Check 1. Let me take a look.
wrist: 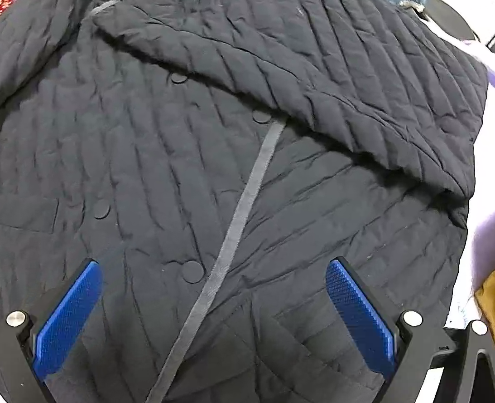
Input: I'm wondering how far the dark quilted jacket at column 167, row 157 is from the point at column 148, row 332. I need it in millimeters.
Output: 127mm
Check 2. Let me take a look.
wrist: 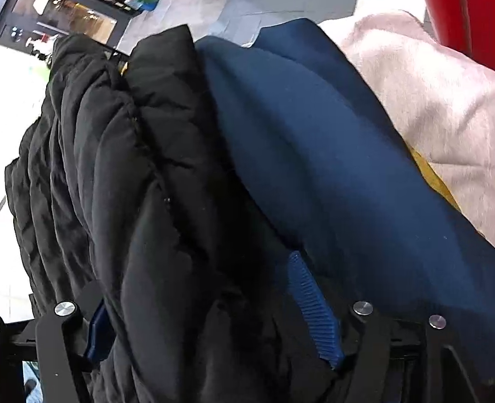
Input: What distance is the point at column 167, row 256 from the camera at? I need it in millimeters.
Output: 80mm
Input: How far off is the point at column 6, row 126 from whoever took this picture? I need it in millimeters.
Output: 933mm
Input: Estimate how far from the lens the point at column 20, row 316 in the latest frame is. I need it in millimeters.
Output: 1340mm
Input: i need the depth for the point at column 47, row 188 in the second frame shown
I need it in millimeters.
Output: 150mm
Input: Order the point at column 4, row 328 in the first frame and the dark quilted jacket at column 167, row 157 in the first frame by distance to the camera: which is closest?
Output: The point at column 4, row 328 in the first frame
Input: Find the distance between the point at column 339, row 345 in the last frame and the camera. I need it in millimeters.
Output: 67mm
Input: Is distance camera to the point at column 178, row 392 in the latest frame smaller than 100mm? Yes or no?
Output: Yes
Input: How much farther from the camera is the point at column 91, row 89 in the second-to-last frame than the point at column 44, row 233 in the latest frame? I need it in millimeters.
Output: 62mm
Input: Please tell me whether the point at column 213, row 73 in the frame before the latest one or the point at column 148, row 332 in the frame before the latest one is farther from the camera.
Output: The point at column 213, row 73 in the frame before the latest one
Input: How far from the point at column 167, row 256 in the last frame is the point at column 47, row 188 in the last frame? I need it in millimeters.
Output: 132mm
